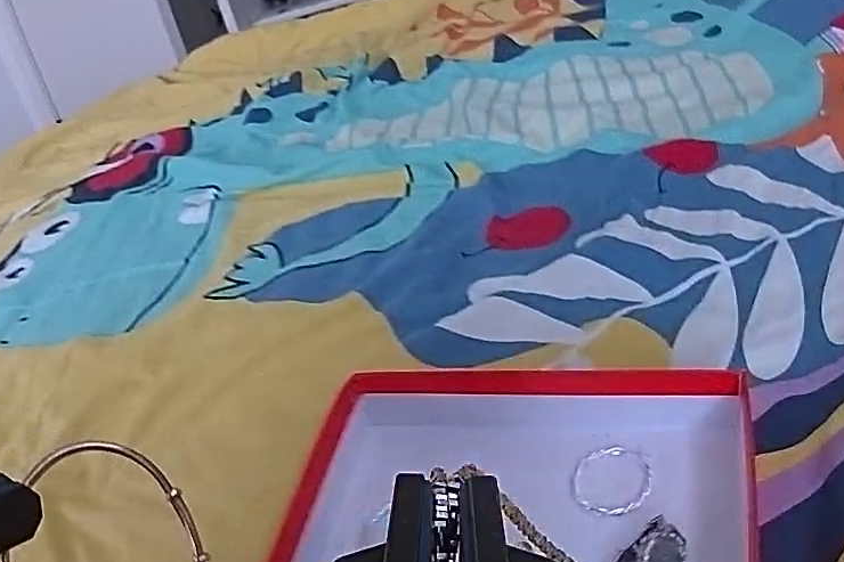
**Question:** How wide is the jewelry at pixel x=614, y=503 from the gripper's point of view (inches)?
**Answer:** 1.5 inches

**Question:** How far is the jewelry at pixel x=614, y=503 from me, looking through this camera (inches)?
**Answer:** 12.3 inches

